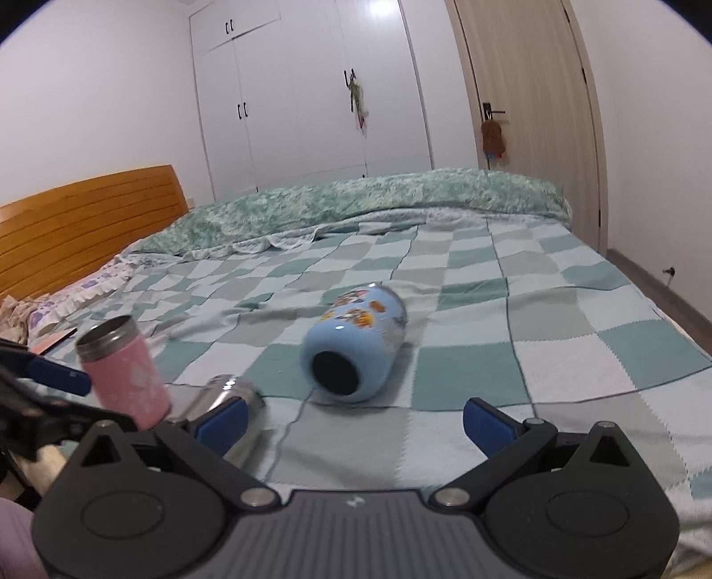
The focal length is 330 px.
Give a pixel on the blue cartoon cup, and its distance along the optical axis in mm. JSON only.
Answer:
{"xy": [356, 343], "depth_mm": 262}

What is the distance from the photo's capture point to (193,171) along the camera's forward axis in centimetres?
216.0

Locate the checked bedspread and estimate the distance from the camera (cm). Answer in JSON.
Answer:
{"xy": [556, 321], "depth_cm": 32.8}

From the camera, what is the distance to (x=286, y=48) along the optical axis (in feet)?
5.696

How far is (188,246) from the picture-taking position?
1225mm

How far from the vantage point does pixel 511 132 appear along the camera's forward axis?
5.541 ft

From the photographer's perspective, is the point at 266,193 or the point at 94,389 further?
the point at 266,193

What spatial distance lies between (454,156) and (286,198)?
1234 millimetres

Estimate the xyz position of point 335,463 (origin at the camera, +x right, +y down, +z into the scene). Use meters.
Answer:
(-0.017, 0.100, 0.213)

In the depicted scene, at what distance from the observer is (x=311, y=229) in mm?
1013

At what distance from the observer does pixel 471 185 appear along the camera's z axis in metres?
0.918

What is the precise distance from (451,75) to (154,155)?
2.055m

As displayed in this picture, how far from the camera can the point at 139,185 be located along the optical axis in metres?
1.609

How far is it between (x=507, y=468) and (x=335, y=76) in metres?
2.402

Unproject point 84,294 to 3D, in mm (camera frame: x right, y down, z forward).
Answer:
(-1034, -93, 921)

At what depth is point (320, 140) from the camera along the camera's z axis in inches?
79.60

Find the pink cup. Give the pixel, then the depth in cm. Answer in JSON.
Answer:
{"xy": [127, 371], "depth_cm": 26.0}

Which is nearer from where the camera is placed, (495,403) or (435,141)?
(495,403)

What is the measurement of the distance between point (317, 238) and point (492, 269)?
2.025ft

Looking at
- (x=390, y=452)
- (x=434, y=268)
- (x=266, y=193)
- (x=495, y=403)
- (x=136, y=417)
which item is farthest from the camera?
(x=266, y=193)
